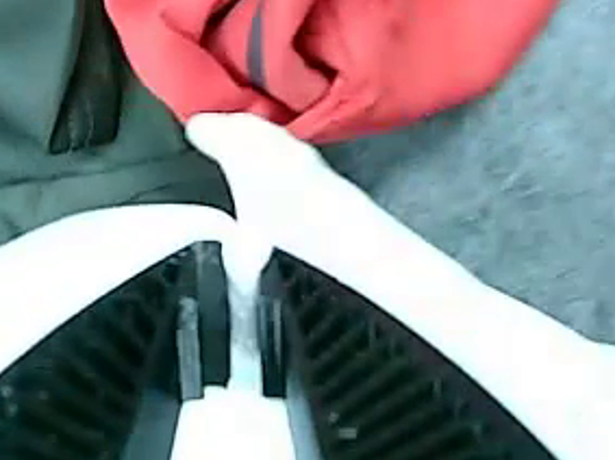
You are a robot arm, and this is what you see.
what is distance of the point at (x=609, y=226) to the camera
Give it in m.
Somewhere near 0.313 m.
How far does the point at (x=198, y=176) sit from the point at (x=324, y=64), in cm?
6.1 cm
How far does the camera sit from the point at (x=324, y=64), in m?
Maybe 0.238 m.
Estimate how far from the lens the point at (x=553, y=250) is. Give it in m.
0.311 m or so.
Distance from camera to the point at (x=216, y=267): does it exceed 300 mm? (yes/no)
no
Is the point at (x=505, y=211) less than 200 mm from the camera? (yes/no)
no
